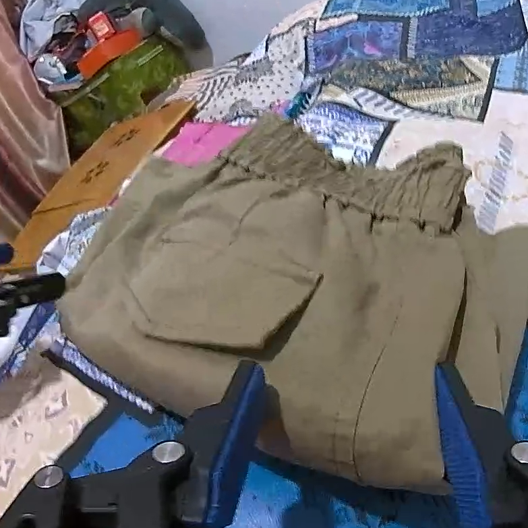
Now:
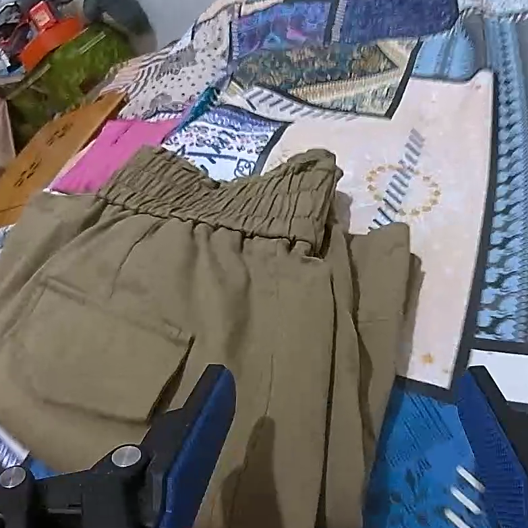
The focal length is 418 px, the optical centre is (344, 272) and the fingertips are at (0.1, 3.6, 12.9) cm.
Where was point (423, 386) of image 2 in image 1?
out of view
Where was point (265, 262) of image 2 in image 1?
[395, 240]
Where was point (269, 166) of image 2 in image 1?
[387, 158]
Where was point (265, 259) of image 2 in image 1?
[395, 237]
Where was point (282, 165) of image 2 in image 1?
[410, 161]
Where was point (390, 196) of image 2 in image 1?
[493, 185]
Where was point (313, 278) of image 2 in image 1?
[444, 253]
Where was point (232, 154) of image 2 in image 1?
[349, 144]
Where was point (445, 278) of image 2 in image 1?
out of view
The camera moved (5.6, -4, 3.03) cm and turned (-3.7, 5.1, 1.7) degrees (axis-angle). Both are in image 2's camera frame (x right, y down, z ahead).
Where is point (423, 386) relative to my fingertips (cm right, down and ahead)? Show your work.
Match in image 1: out of view, so can't triangulate
Depth ~ 19.0 cm
Right of the camera ~ 3.7 cm
Down from the camera ~ 5.4 cm
Offset = (right, down, depth) - fingertips = (3.7, 5.4, 19.0) - (0.1, 3.6, 12.9) = (3.6, 1.8, 6.1) cm
Between the fingers? no
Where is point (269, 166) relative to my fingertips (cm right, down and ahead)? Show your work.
Match in image 1: (387, 158)
Lens distortion: small
With the camera's turn undone = (387, 158) rotated by (3.7, -5.1, -1.7) degrees = (346, 128)
Disparity in x = 346 - 269 = 77 px
Pixels from centre = 346 - 344 = 2 px
Depth = (focal length * move right - pixels from centre * move ahead) / disparity = (418 * 5.6 - 2 * 3.03) / 77 = (2340.8 - 6.06) / 77 = 2334.74 / 77 = 30.3 cm
Right of the camera ~ -5.6 cm
Down from the camera ~ -7.9 cm
Offset = (right, down, depth) - fingertips = (-5.6, -7.9, 30.3) - (0.1, 3.6, 12.9) = (-5.7, -11.5, 17.4) cm
Between the fingers? no
